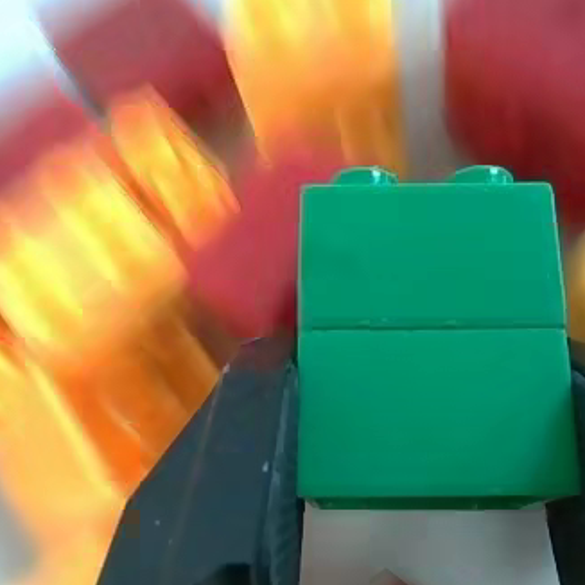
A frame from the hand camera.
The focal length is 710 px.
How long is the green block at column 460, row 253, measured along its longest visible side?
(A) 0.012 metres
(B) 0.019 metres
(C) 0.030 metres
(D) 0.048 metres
C
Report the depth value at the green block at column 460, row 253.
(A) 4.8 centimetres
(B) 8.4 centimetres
B
